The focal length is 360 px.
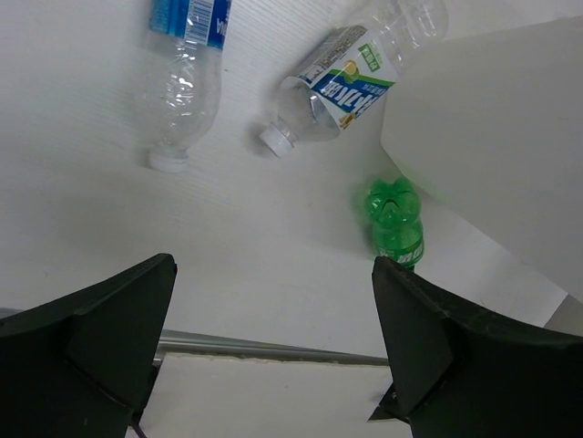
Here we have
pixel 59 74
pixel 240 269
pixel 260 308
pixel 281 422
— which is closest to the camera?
pixel 59 74

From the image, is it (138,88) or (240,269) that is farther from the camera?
(240,269)

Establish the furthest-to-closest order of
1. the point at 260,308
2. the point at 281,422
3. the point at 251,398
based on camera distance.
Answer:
the point at 281,422
the point at 251,398
the point at 260,308

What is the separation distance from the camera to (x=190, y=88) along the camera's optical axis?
0.320m

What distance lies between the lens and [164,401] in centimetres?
46.7

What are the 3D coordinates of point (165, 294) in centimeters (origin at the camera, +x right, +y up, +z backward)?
(-4.7, -2.8, -14.0)

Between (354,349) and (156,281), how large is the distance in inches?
19.32

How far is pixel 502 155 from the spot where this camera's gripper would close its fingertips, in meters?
0.206

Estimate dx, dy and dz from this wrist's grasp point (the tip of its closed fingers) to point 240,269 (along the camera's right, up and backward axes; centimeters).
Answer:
(-4.7, -3.9, -27.5)

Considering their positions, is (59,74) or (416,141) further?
(416,141)

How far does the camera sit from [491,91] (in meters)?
0.261

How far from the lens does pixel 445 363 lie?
8.2cm

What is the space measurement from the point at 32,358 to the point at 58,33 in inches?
11.73

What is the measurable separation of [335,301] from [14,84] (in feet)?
1.388

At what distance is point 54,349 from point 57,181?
0.974 feet

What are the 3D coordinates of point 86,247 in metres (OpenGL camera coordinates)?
(-0.197, -0.025, -0.352)

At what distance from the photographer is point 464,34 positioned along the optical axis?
0.394 metres

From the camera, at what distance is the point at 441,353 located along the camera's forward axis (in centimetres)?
8.5

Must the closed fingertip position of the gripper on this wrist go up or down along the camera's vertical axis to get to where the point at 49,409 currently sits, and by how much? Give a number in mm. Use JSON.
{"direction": "down", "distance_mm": 22}

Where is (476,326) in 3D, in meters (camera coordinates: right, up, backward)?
(0.041, -0.022, -0.076)

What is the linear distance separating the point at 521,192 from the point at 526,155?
2.6cm

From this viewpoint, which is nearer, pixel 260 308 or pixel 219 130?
pixel 219 130

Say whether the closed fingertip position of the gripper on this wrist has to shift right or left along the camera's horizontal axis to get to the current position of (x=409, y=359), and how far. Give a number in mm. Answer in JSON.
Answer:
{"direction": "right", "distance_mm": 43}

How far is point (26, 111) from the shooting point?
289mm

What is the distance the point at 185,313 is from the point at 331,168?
24.1 centimetres

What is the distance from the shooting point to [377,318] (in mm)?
548

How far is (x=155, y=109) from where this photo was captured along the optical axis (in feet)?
1.051
